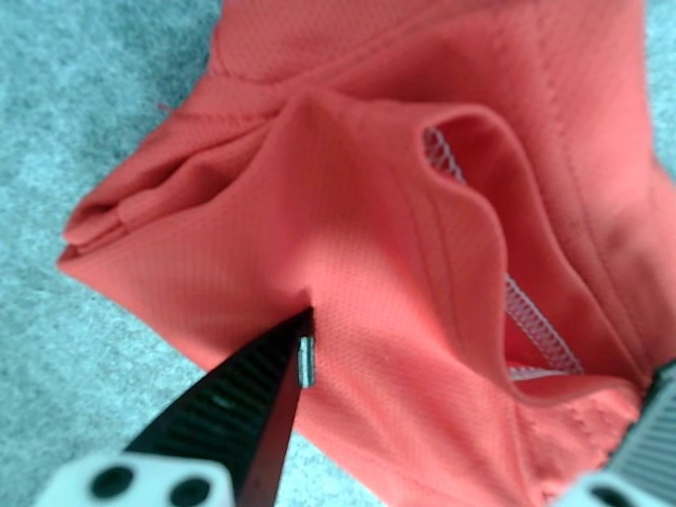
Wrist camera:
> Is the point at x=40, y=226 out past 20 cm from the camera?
no
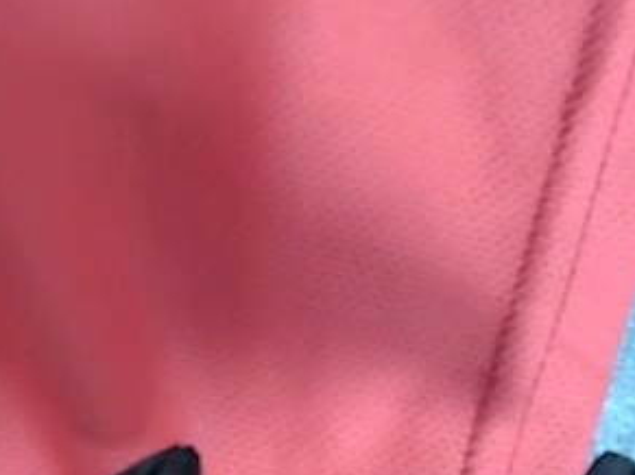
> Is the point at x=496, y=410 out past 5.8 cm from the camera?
yes
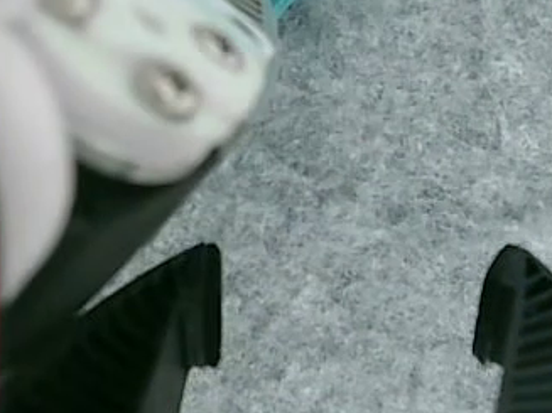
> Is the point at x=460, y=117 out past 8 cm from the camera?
yes
